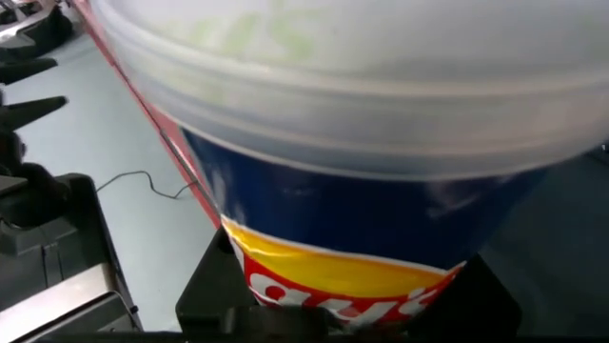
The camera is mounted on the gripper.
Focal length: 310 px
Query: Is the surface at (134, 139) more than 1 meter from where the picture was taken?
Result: Yes.
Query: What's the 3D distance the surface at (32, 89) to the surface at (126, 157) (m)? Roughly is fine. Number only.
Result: 1.22
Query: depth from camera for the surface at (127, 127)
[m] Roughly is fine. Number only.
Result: 1.75
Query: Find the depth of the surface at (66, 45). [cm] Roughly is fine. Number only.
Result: 243
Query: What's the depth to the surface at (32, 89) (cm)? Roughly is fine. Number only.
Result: 217
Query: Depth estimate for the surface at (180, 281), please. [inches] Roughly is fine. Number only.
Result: 48
